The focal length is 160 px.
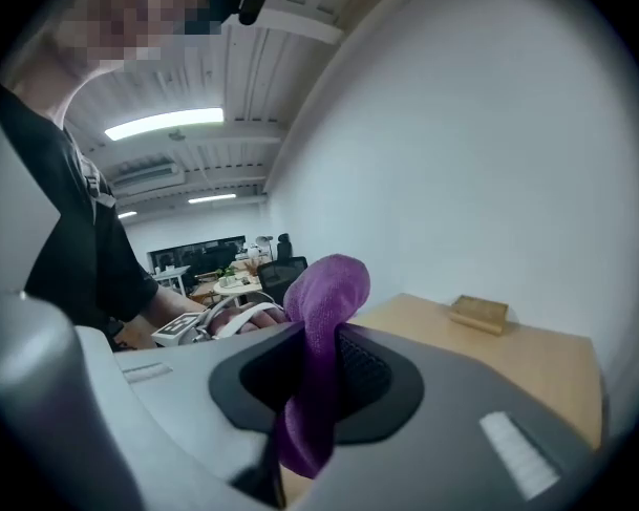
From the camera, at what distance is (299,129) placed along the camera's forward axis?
5.356ft

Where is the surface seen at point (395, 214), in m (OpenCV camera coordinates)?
(0.441, -0.236, 0.851)

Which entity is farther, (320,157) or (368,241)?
(320,157)

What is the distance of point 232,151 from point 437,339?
11.734 ft

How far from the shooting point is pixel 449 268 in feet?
2.05

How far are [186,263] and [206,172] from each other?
241.2 centimetres

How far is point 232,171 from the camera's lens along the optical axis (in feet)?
9.78

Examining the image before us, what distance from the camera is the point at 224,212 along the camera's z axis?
386.6 centimetres

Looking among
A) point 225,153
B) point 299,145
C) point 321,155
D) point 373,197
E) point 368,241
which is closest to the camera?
point 373,197

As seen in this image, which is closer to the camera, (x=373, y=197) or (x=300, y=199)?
(x=373, y=197)

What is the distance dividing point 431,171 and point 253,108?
88.22 inches

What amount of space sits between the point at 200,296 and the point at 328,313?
1962 millimetres

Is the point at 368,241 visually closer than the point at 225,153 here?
Yes

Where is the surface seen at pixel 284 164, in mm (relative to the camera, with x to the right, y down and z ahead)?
(-575, -1492, 2334)

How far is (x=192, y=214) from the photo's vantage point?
11.377 ft

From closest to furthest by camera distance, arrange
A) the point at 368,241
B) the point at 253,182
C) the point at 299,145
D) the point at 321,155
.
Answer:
the point at 368,241
the point at 321,155
the point at 299,145
the point at 253,182

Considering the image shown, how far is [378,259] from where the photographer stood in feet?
3.44

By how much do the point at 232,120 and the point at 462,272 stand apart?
284.9 cm

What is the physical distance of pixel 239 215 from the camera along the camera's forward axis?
407.4 centimetres

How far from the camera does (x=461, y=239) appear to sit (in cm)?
55.2

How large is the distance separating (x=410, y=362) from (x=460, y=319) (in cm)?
73.9

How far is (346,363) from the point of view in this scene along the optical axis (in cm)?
8.6

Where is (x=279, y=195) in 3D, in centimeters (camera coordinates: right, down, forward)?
(-78.5, -116.6, 292.7)
